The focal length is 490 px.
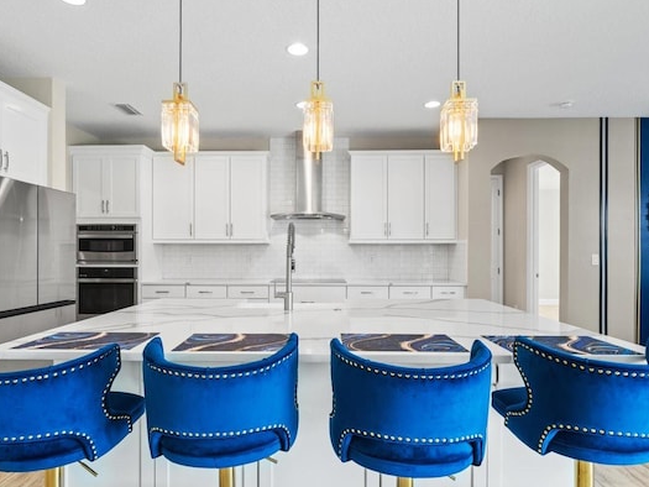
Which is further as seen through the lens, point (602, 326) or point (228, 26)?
point (602, 326)

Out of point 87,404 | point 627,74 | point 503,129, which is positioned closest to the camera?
point 87,404

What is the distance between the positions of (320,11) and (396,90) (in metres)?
1.49

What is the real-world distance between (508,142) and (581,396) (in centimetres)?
419

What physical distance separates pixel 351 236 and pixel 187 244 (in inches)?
76.5

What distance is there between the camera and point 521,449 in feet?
6.49

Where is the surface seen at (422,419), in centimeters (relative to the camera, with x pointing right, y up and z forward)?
(27, -48, 134)

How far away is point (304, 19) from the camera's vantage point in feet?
9.34

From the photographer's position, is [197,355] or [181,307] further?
[181,307]

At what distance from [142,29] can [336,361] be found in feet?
8.19

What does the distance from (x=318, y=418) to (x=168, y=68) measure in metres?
2.79

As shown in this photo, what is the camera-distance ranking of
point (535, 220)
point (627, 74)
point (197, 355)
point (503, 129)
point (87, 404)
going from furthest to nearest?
point (535, 220)
point (503, 129)
point (627, 74)
point (197, 355)
point (87, 404)

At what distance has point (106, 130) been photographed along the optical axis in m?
5.34

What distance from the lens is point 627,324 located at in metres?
5.14

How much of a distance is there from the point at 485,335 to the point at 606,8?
6.84 ft

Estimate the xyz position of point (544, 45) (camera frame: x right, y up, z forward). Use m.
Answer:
(1.44, 1.30, 3.29)

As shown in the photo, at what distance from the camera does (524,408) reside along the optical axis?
5.04ft

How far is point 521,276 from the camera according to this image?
21.0 feet

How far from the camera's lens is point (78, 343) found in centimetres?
179

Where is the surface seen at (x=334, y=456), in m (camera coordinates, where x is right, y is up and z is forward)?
(0.04, -0.85, 1.94)

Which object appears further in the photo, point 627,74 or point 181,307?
point 627,74

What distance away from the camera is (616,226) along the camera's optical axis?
513 centimetres

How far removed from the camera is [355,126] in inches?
206
